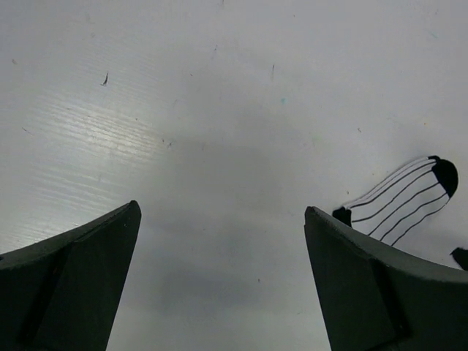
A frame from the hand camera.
The gripper's remaining advance to be level with the sock at pixel x=418, y=190 is 14.0 cm.
Seen from the wrist camera, the sock at pixel x=418, y=190 is offset from the fingertips by 24.2 cm to the right.
